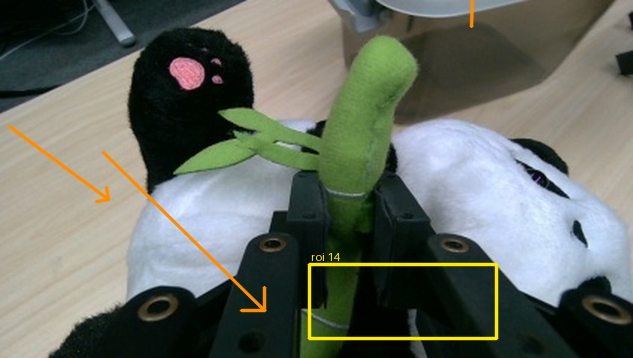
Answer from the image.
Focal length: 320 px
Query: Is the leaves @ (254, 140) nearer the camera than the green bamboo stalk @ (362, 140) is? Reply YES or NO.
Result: NO.
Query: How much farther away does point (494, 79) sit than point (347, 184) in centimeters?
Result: About 19.9 cm.
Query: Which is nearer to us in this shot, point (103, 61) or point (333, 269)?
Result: Point (333, 269).
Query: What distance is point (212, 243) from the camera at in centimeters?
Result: About 9.2 cm.
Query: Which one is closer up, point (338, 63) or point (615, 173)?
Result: Point (615, 173).
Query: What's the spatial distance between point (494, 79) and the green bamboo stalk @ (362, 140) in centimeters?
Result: About 26.5 cm.
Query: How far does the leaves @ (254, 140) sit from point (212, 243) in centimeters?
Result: About 3.7 cm.
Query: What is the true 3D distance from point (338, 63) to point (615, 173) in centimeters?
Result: About 27.6 cm.
